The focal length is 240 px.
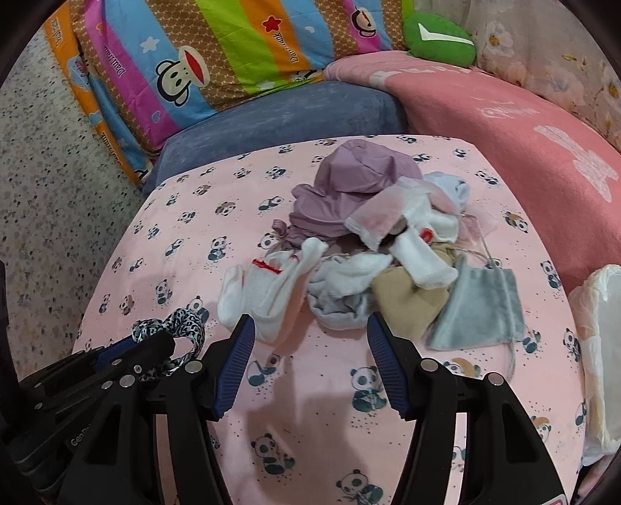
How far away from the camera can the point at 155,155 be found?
28.19 inches

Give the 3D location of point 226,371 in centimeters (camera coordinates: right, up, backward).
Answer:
(-3.0, -3.9, -7.6)

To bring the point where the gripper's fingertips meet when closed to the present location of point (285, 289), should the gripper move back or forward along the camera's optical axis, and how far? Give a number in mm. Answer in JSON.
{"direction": "forward", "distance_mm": 22}

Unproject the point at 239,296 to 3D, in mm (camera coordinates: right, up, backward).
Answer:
(-64, -31, -204)

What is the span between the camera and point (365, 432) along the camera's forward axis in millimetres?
135

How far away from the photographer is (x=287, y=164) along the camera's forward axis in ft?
1.141

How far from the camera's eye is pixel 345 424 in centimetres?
14.1

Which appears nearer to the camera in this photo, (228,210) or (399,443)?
(399,443)

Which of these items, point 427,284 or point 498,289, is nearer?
point 427,284

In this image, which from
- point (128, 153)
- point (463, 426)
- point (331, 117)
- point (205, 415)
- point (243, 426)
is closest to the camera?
point (205, 415)

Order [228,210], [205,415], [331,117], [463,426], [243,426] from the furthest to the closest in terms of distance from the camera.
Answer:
[331,117] → [228,210] → [243,426] → [463,426] → [205,415]

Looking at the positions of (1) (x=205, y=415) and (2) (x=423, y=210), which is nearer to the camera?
(1) (x=205, y=415)

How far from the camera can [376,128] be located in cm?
59.1

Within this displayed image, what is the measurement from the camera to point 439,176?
8.36 inches

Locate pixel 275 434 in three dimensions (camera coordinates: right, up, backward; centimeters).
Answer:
(-2.7, -12.9, -14.5)

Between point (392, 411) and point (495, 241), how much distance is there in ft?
0.645

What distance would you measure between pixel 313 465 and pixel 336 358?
8.7cm

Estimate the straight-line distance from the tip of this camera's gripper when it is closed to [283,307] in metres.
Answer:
0.025

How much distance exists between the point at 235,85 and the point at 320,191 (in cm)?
75.7

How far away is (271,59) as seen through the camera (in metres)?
0.623

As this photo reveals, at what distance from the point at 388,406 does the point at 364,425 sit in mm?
22

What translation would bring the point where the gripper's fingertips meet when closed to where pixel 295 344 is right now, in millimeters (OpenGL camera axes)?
(-15, -30, -57)

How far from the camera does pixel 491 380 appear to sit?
0.059 m

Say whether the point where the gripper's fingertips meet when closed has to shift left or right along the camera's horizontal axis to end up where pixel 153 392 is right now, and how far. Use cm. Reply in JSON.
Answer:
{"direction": "left", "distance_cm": 5.6}

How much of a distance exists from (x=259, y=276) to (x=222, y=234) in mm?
127

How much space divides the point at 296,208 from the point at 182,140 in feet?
2.191

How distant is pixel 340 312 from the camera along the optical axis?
6.03 inches
